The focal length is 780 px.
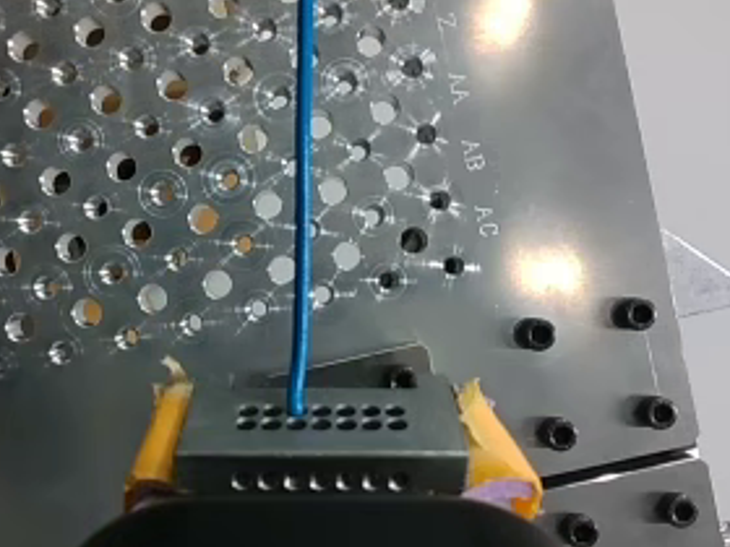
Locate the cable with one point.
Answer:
[303,168]

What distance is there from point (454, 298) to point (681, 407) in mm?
75

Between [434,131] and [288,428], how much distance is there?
5.68 inches

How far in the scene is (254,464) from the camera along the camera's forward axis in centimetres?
10.5

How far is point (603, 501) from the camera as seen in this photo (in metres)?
0.240

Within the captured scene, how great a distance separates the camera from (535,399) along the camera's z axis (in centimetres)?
23.9

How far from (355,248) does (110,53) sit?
92 millimetres

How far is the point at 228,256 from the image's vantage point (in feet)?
0.761

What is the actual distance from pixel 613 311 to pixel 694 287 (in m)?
0.036

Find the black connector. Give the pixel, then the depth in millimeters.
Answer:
[321,444], 108 millimeters

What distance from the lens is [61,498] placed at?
0.748 feet

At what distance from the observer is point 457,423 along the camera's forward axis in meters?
0.115

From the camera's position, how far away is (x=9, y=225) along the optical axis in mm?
227

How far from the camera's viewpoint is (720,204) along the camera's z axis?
259 millimetres

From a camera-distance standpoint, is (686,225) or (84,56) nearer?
(84,56)

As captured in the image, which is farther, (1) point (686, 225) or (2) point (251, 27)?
(1) point (686, 225)

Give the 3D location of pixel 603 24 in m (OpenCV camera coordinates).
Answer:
(0.070, -0.073, 0.242)

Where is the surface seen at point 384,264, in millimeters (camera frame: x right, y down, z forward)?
(6, -3, 236)
